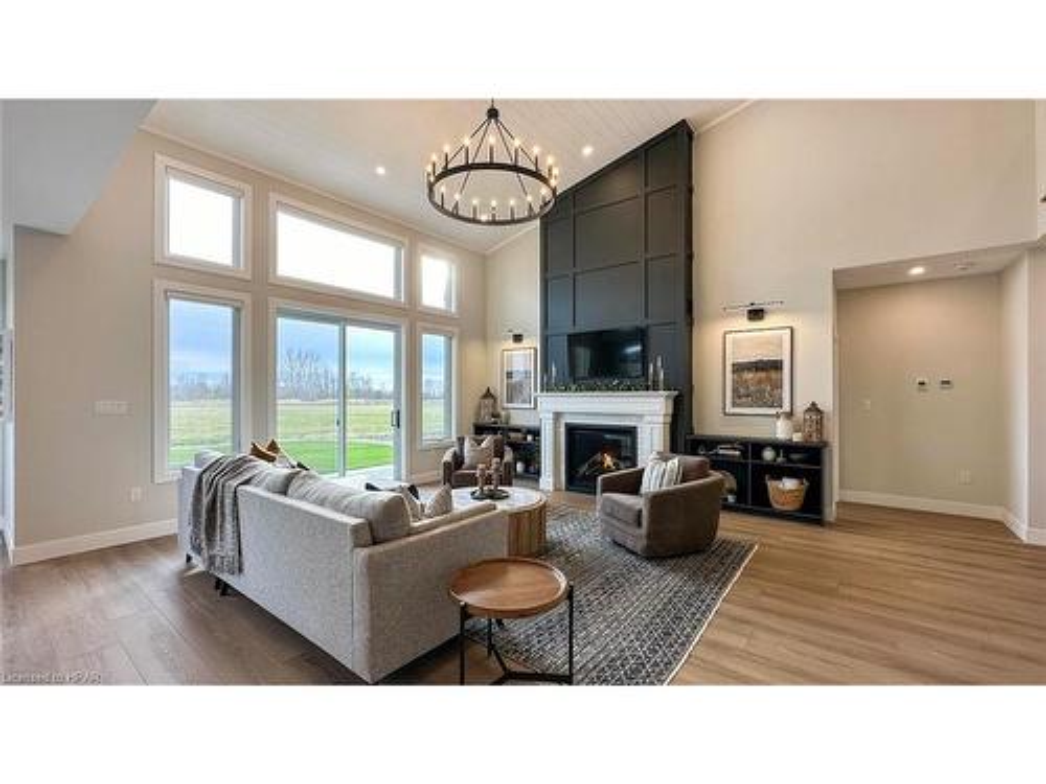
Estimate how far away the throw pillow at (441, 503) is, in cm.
240.4
